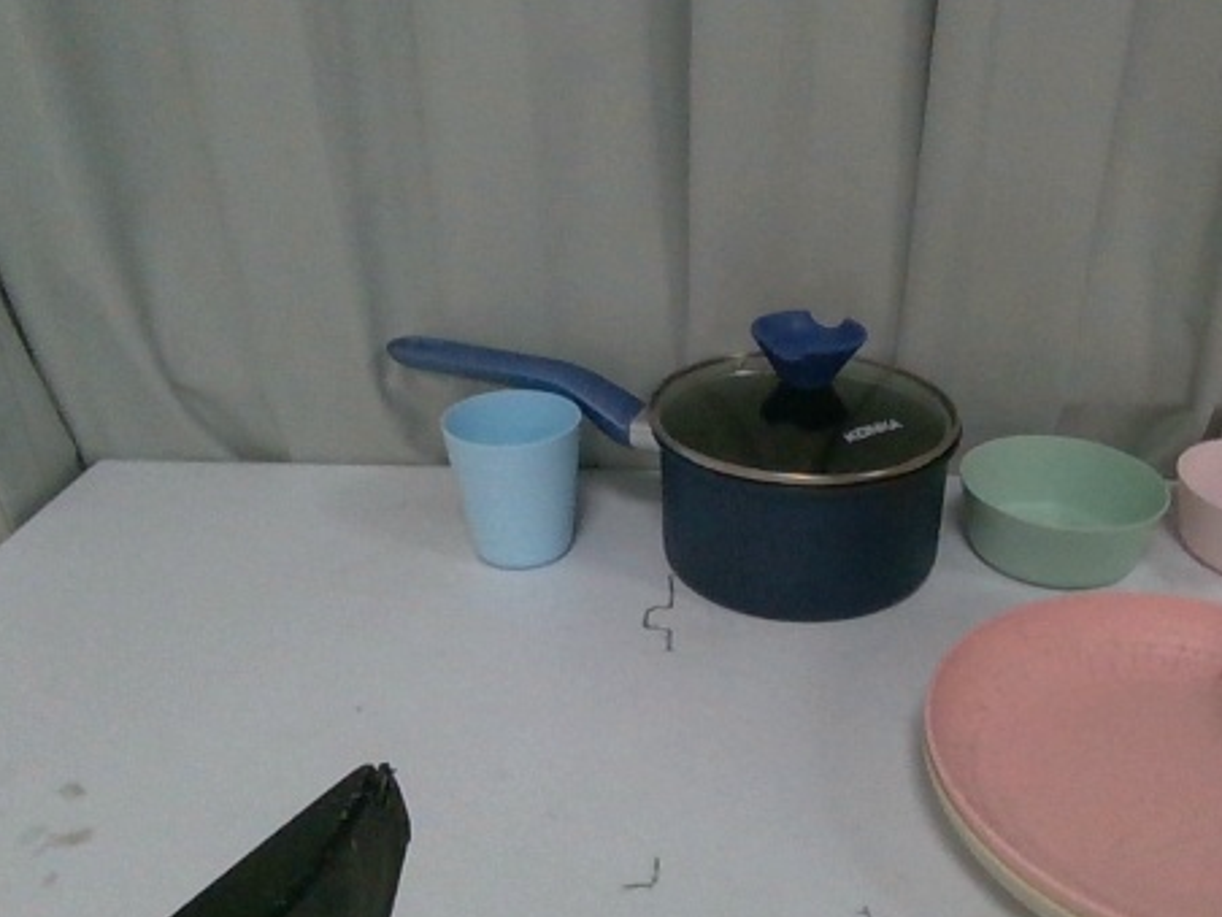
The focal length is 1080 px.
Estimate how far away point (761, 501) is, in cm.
53.4
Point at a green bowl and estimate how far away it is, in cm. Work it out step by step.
Pixel: (1063, 539)
Endpoints: (966, 512), (1163, 512)
Apparent size = 1163 - 966 = 197 px
True size ~ 10.9 cm
Distance = focal length * true size / apparent size = 1080 * 10.9 / 197 = 59.8 cm
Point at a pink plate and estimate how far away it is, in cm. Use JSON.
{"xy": [1123, 737], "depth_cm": 48.5}
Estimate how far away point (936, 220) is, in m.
0.603
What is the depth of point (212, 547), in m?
0.630
